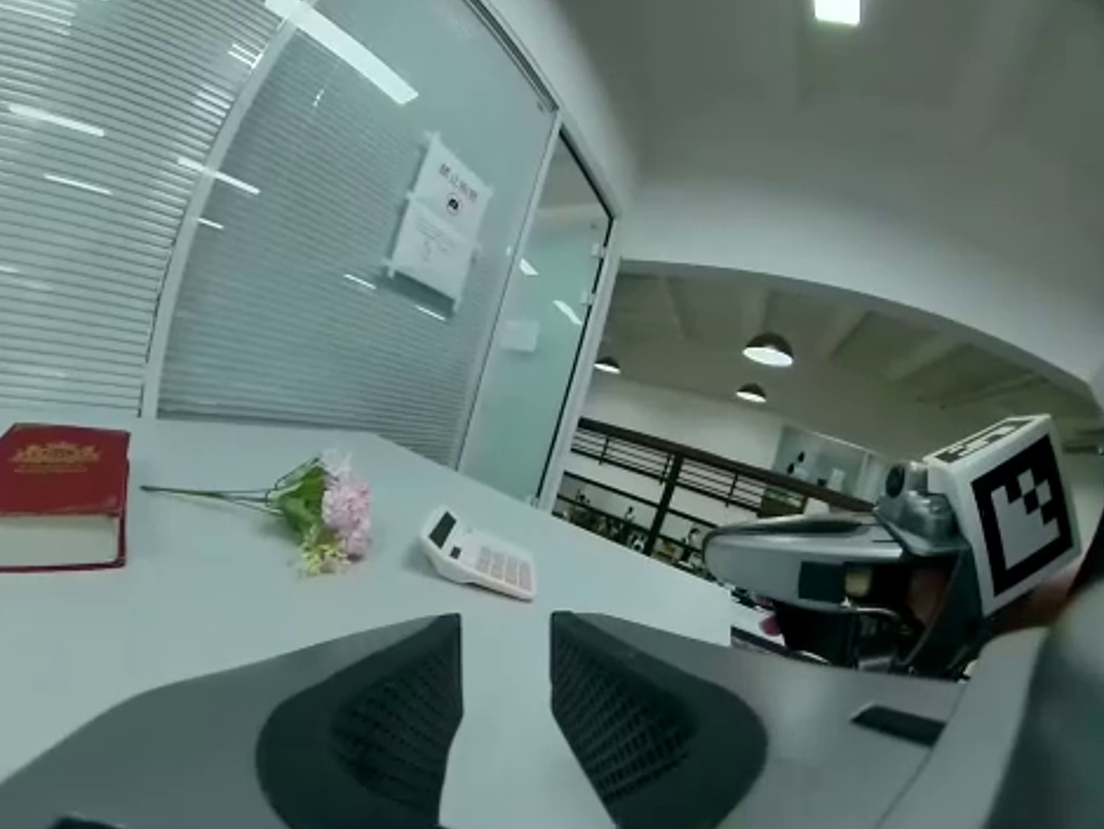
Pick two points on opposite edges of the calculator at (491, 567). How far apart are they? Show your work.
Real size: about 15.0 cm
Opposite edges: (421, 530), (535, 591)
Size in pixels = sqrt((535 - 421)^2 + (591 - 530)^2) = 129 px
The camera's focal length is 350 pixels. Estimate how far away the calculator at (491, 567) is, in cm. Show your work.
Depth = focal length * real size / size in pixels = 350 * 15.0 / 129 = 40.7 cm
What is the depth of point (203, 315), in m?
0.651
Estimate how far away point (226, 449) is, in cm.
58.1
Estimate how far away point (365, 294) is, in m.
0.986
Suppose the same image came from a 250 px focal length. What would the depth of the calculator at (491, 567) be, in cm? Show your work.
Depth = focal length * real size / size in pixels = 250 * 15.0 / 129 = 29.1 cm
